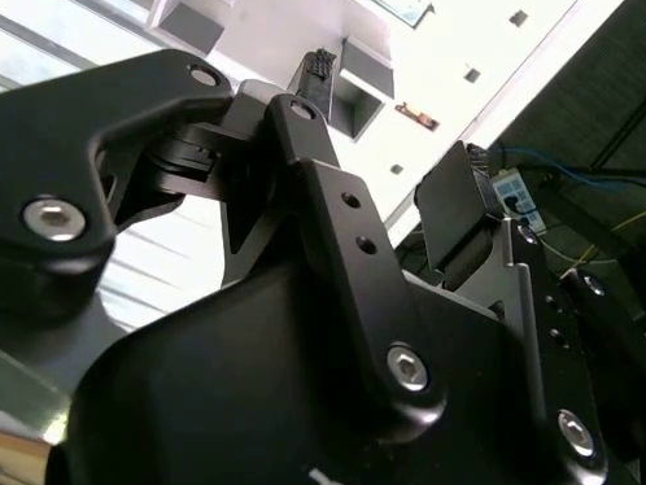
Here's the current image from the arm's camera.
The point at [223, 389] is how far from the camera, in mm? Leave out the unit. 64
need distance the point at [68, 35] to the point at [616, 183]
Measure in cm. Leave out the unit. 134.9
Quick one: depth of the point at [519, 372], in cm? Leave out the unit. 8.4
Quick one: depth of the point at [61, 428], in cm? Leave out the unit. 6.3
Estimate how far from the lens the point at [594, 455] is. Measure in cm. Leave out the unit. 7.4
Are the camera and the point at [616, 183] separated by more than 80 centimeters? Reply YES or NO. YES
